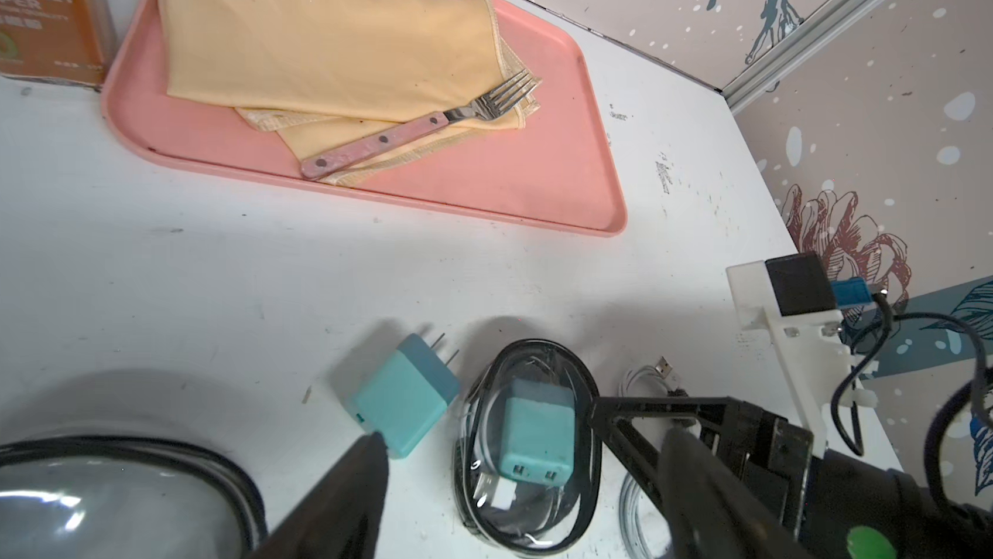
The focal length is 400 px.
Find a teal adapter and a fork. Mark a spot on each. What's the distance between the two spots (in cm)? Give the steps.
Teal adapter: at (539, 416), depth ≈ 22.1 cm
Fork: at (500, 99), depth ≈ 36.7 cm
Offset across the image ≈ 21.3 cm
Depth offset = 36.7 - 22.1 = 14.6 cm
Straight-line distance = √(offset across the image² + depth offset²) = √(21.3² + 14.6²) = 25.8 cm
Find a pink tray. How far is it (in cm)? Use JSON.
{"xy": [535, 174], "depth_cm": 36.6}
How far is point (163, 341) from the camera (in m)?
0.184
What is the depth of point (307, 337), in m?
0.215
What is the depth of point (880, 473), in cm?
17.5
